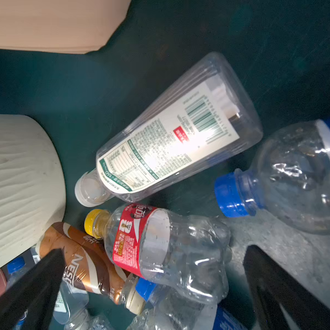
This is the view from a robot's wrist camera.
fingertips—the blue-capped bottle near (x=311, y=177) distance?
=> about 9.3 cm
